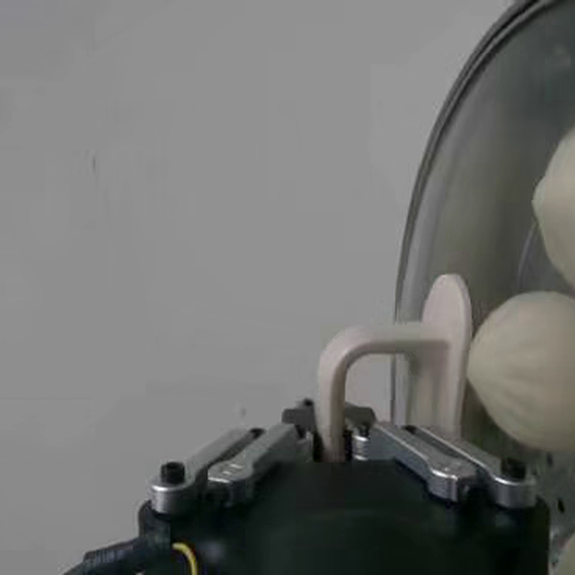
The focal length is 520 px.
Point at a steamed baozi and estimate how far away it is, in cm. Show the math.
Location: (539, 364)
Opposite edges: (539, 292), (539, 447)
Apparent size = 447 - 292 = 155 px
Physical size ≈ 7.3 cm
Distance = focal length * physical size / apparent size = 520 * 7.3 / 155 = 24.5 cm
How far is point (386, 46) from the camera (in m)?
0.467
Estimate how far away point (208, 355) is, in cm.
47.9
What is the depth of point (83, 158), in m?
0.462
